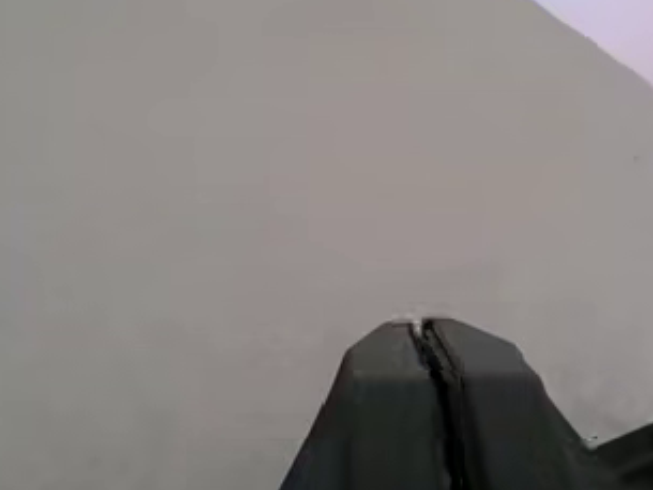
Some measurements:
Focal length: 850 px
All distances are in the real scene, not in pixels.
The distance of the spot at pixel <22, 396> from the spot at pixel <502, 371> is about 15 cm.
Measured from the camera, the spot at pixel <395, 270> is 30 cm away.
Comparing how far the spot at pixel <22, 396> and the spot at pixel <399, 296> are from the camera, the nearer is the spot at pixel <22, 396>.
